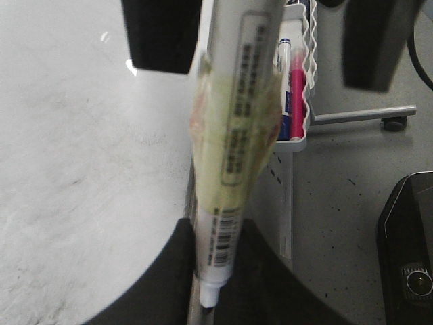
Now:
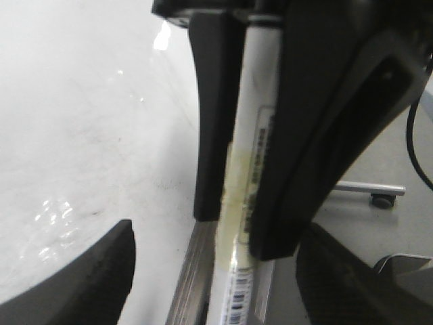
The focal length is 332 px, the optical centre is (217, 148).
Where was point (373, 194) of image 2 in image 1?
[383, 119]
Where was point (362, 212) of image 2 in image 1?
[375, 139]
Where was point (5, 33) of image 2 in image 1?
out of view
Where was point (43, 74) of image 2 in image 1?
out of view
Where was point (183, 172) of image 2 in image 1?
[165, 124]
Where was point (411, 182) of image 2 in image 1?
[421, 99]
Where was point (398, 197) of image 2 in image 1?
[409, 117]
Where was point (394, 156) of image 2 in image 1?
[401, 75]
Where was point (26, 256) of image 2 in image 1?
[9, 238]
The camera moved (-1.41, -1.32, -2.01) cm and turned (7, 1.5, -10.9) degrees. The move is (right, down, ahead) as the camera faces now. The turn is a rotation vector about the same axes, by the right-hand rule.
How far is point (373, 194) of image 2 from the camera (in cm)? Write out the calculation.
Match in image 1: (383, 119)
Lens distortion: small
Without the rotation = (383, 119) rotated by (-7, -1.5, 10.9) degrees = (371, 190)
Shift in y = 190 − 194 = -4 px, too small to triangulate
Depth ≈ 111.3 cm
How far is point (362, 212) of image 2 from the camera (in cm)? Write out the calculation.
Match in image 1: (375, 139)
Lens distortion: small
Without the rotation = (375, 139) rotated by (-7, -1.5, 10.9) degrees = (361, 209)
Shift in y = 209 − 212 = -3 px, too small to triangulate
Depth ≈ 110.2 cm
